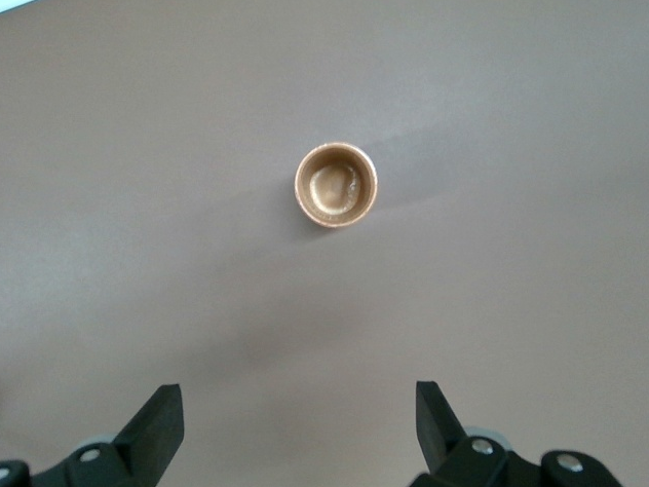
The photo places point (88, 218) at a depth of 20.5 inches.
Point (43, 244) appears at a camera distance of 20.7 inches.
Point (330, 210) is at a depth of 19.7 inches.
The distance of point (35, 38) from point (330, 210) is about 16.7 inches.
